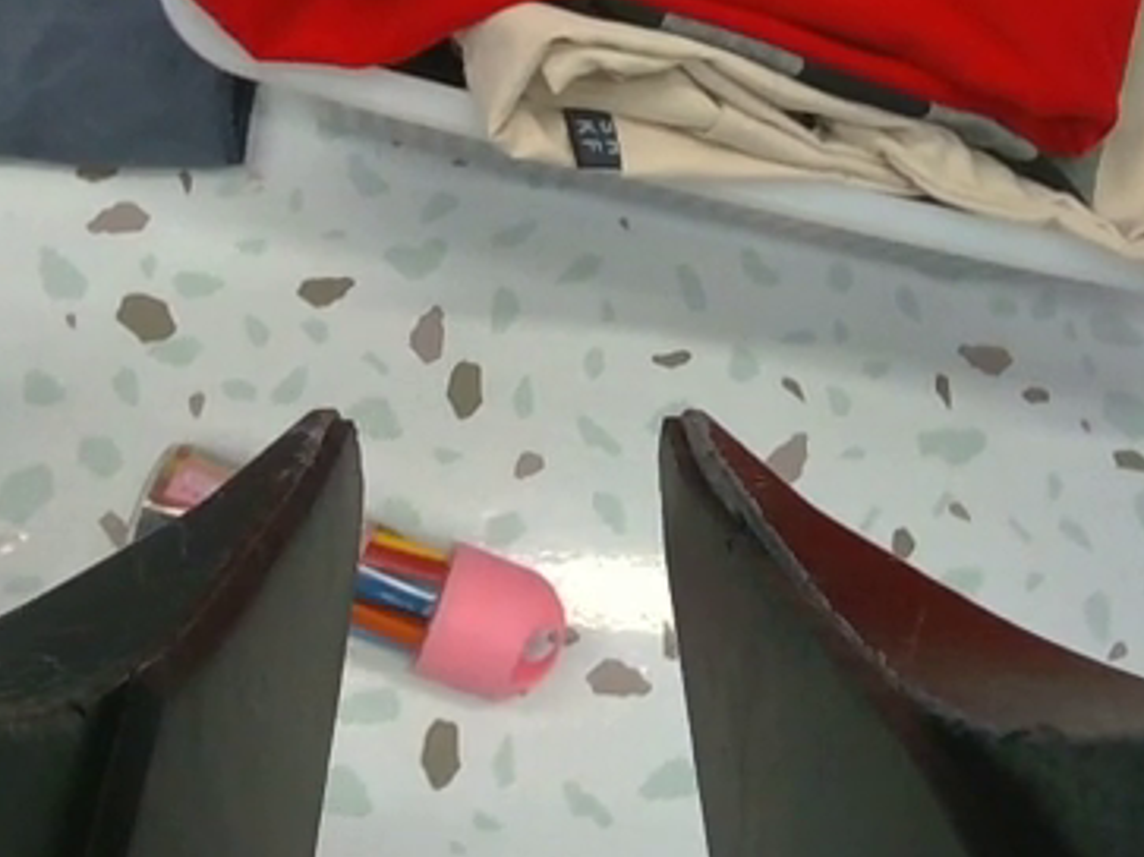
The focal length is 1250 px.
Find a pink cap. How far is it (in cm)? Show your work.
Position in the image: (496, 628)
Endpoints: (474, 691), (517, 566)
Size in pixels = √((517 − 474)² + (691 − 566)²) = 132 px
Real size ≈ 3.9 cm
Distance from the camera = focal length × real size / size in pixels = 1250 × 3.9 / 132 = 36.9 cm
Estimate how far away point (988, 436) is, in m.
0.449
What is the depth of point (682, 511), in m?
0.132
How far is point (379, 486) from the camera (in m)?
0.416
